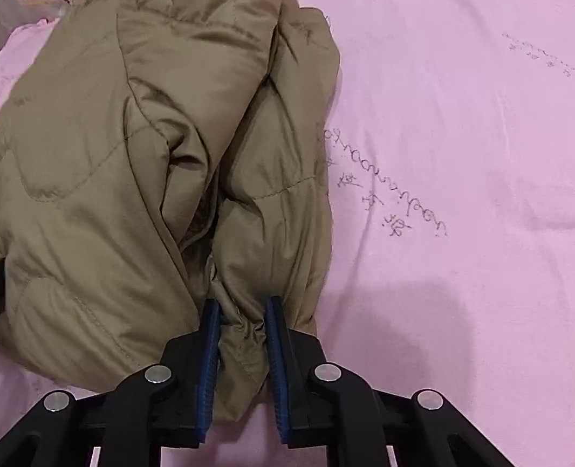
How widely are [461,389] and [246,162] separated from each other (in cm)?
13.1

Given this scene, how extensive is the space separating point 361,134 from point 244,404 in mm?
163

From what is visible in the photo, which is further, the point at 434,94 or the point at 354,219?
the point at 434,94

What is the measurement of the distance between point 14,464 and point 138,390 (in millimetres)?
37

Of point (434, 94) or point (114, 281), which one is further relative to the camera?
point (434, 94)

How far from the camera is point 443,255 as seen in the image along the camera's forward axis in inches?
5.80

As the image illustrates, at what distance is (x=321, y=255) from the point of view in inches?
5.61

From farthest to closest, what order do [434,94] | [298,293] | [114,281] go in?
1. [434,94]
2. [298,293]
3. [114,281]

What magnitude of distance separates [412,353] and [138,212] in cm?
12.3

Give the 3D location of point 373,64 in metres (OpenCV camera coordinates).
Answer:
(0.071, -0.131, 0.232)

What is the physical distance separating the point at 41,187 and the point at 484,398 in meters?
0.208

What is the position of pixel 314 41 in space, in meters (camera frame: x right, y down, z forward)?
(0.020, -0.120, 0.184)

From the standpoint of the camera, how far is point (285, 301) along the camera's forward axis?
0.413 feet

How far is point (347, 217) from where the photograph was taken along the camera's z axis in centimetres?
17.1

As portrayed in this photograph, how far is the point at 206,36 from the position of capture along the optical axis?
0.401ft

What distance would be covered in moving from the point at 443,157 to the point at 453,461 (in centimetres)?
16.3

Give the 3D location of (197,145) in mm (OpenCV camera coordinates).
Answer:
(-31, -31, 112)

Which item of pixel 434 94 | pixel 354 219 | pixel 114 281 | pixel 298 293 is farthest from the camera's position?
pixel 434 94

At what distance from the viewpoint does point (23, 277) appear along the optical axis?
114 mm

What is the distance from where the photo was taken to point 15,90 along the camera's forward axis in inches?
5.50

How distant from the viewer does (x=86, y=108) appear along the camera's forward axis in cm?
11.6

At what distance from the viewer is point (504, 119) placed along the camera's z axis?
0.582 feet
